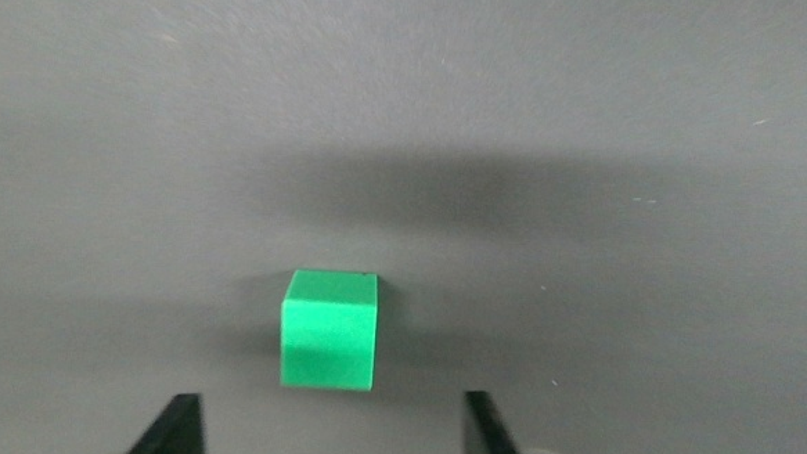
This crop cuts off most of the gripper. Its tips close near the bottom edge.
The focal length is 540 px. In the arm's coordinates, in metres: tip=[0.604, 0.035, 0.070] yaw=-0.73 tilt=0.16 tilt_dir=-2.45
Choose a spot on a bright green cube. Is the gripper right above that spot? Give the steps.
Bright green cube: pixel (328, 310)
Where the gripper would land: (342, 382)
Gap right in the picture ≈ -0.003 m
Gap up in the picture ≈ 0.028 m
Picture right, in the arm's axes = (cos(yaw), sin(yaw)) = (cos(-0.73), sin(-0.73)) = (0.745, -0.667)
Picture up, in the arm's axes = (-sin(yaw), cos(yaw)) = (0.667, 0.745)
Move = gap right × picture right + gap up × picture up = -0.003 × (0.745, -0.667) + 0.028 × (0.667, 0.745) = (0.016, 0.023) m
Target = tip + move = (0.604, 0.035) + (0.016, 0.023) = (0.620, 0.058) m
Distance to move = √(0.016² + 0.023²) = 0.028 m
Lined up (within 0.02 m)? 0.028 ≥ 0.02, so no
